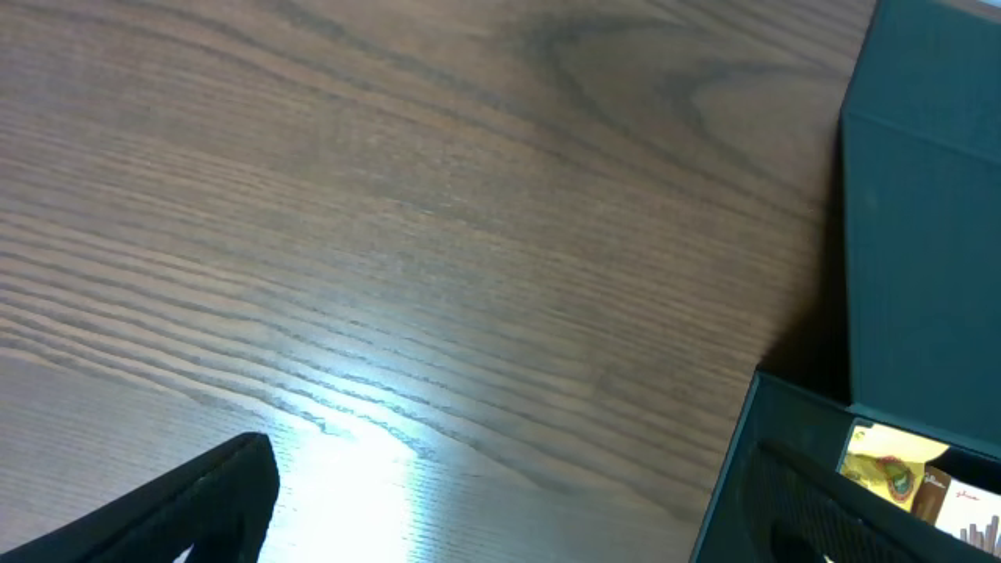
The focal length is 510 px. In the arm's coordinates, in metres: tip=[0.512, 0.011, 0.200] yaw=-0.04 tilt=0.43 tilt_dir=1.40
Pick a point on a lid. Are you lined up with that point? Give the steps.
Lid: at (923, 102)
Spot straight below the gripper: (480, 327)
Offset right in the image ≈ 0.265 m
Offset up in the image ≈ 0.139 m
Image right, in the arm's axes = (cos(yaw), sin(yaw)) = (cos(-0.04), sin(-0.04)) = (0.999, -0.040)
Image up, in the arm's axes = (-sin(yaw), cos(yaw)) = (0.040, 0.999)
Move = offset right · image right + offset up · image up = 0.265 · (0.999, -0.040) + 0.139 · (0.040, 0.999) = (0.270, 0.128) m
Goal = tip + move = (0.512, 0.011) + (0.270, 0.128) = (0.782, 0.139) m
Distance to move = √(0.270² + 0.128²) = 0.299 m
Lined up (within 0.02 m)? 0.299 ≥ 0.02, so no
